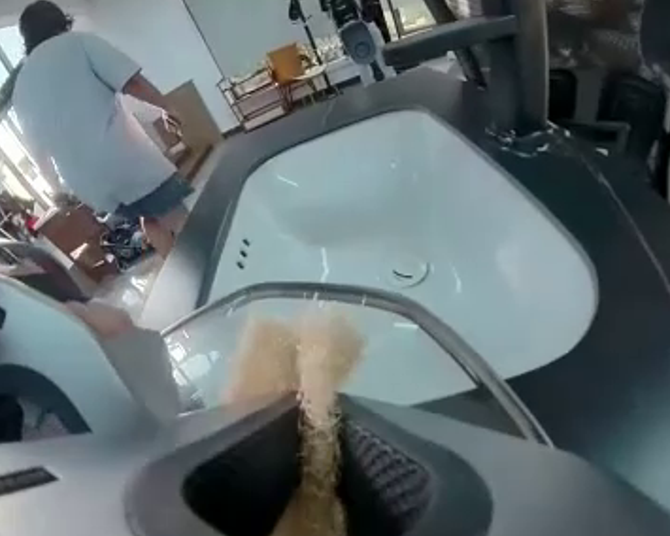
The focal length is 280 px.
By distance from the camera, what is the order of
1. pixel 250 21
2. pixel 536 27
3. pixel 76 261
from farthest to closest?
pixel 250 21 > pixel 76 261 > pixel 536 27

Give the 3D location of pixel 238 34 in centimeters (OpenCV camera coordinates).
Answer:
(-122.3, -300.1, 290.0)

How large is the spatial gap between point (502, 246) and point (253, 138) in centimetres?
50.7

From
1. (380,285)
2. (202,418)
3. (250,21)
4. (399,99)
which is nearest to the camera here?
(202,418)

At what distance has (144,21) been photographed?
2497mm

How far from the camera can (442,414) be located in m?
0.12

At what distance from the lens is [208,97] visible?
3.37 m

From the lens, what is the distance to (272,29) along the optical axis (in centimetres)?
289.8

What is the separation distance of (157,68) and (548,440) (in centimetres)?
469.5

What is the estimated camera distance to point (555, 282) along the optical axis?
16.8 centimetres

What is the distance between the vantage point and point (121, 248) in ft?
6.75

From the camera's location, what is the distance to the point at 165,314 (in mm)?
250

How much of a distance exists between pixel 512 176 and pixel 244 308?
9.77 inches

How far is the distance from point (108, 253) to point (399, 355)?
9.217 ft

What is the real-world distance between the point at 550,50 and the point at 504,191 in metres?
0.36

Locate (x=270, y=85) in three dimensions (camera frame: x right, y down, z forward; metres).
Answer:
(-0.827, -2.379, 3.257)

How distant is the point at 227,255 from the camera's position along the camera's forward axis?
1.020ft

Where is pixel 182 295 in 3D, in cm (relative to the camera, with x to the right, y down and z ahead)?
(-15.2, 2.8, 26.2)

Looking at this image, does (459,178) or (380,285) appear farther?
(380,285)

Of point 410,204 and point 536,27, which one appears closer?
point 536,27

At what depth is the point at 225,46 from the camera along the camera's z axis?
298.1cm

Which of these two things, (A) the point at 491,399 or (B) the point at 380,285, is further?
(B) the point at 380,285

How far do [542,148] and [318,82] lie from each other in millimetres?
3812
